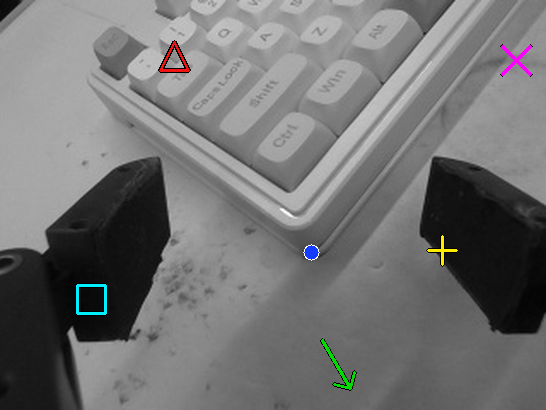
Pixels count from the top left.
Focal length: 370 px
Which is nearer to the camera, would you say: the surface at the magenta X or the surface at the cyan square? surface at the cyan square
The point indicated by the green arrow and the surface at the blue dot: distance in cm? 5.9
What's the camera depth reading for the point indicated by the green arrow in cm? 14.6
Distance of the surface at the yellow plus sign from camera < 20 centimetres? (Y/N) Y
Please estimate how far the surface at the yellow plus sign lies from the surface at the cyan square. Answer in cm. 9.0
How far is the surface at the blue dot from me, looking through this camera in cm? 17.3
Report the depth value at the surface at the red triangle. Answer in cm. 22.5
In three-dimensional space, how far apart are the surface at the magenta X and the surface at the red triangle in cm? 19.3
